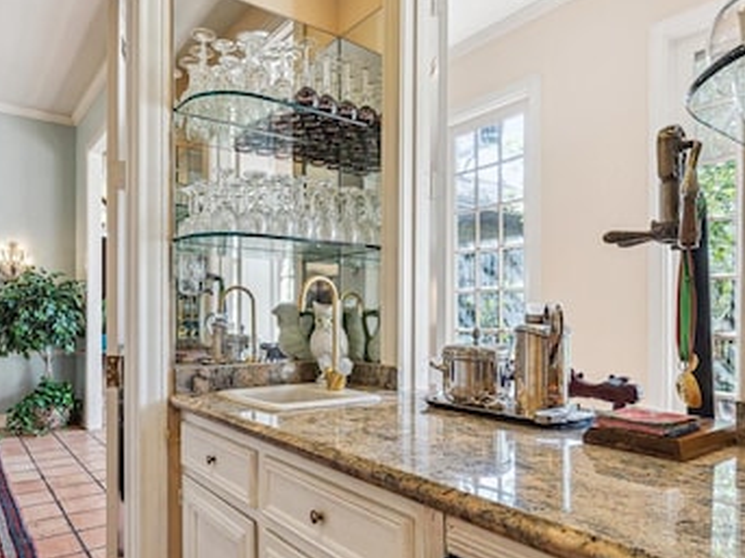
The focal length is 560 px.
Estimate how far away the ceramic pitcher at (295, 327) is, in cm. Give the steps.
Opposite edges: (291, 302), (291, 360)
True size ≈ 21.4 cm
Apparent size = 360 - 302 = 58 px
Distance from the camera = focal length * true size / apparent size = 560 * 21.4 / 58 = 206.6 cm
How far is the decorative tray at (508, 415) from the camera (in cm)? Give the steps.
Opposite edges: (427, 405), (595, 416)
True size ≈ 38.5 cm
Apparent size = sqrt((595 - 427)^2 + (416 - 405)^2) = 168 px
Distance from the camera = focal length * true size / apparent size = 560 * 38.5 / 168 = 128.3 cm
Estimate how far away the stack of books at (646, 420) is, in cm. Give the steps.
Opposite edges: (597, 415), (699, 428)
True size ≈ 19.1 cm
Apparent size = sqrt((699 - 597)^2 + (428 - 415)^2) = 103 px
Distance from the camera = focal length * true size / apparent size = 560 * 19.1 / 103 = 103.8 cm
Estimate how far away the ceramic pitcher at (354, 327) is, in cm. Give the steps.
Opposite edges: (352, 292), (357, 363)
True size ≈ 25.9 cm
Apparent size = sqrt((357 - 352)^2 + (363 - 292)^2) = 71 px
Distance from the camera = focal length * true size / apparent size = 560 * 25.9 / 71 = 204.3 cm
